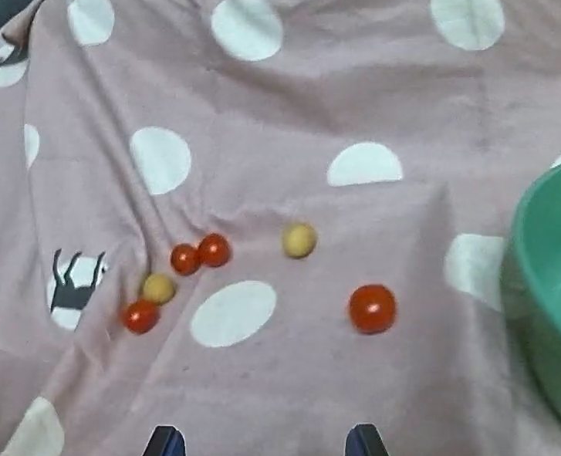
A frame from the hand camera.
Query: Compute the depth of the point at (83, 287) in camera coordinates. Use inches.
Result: It's 16.3 inches away.
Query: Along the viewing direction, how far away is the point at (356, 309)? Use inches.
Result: That's 11.4 inches.
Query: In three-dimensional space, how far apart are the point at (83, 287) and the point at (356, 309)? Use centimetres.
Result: I get 26.2 centimetres.
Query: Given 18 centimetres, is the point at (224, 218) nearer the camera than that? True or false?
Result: false
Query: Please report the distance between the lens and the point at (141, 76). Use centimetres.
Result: The point at (141, 76) sits about 46.8 centimetres away.
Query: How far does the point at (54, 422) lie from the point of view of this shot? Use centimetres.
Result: That's 28.1 centimetres.
